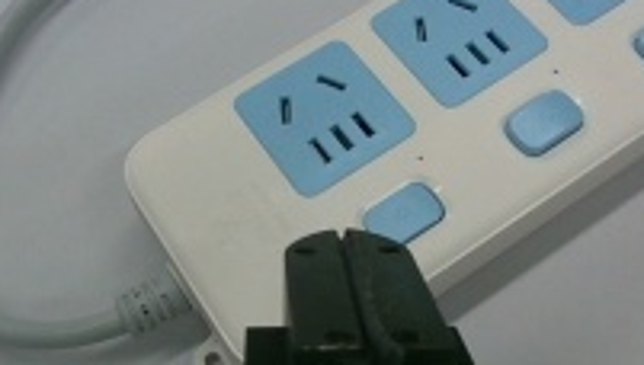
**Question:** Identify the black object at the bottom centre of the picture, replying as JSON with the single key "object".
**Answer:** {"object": "gripper"}

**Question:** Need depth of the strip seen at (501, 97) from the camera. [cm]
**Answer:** 17.6 cm

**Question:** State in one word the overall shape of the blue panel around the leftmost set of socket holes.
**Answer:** square

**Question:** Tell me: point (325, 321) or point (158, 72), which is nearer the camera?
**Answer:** point (325, 321)

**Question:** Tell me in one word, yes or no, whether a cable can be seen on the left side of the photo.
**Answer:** yes

